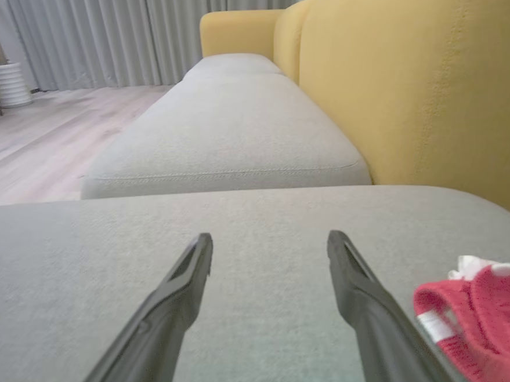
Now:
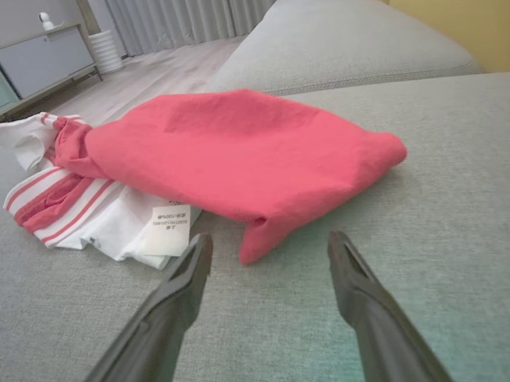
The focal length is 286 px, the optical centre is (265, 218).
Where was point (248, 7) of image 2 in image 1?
[175, 58]
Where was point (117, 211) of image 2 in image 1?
out of view
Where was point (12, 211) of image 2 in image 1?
out of view
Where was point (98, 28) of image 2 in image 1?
[4, 59]
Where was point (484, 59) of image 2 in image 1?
[369, 158]
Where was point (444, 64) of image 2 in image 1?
[333, 163]
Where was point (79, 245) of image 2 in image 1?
out of view
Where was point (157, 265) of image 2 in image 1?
out of view
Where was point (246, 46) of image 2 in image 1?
[152, 114]
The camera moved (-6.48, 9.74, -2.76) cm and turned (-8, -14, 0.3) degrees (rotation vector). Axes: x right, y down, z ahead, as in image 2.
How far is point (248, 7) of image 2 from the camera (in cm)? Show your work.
In image 1: (175, 58)
Lens distortion: small
With the camera's turn undone = (175, 58) rotated by (8, 14, -0.3) degrees = (242, 11)
Disparity in x = 242 - 248 = -6 px, too small to triangulate
Depth by eye ≈ 307.5 cm
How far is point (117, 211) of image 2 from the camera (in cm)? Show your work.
In image 1: out of view, so can't triangulate
Depth by eye ≈ 19.8 cm
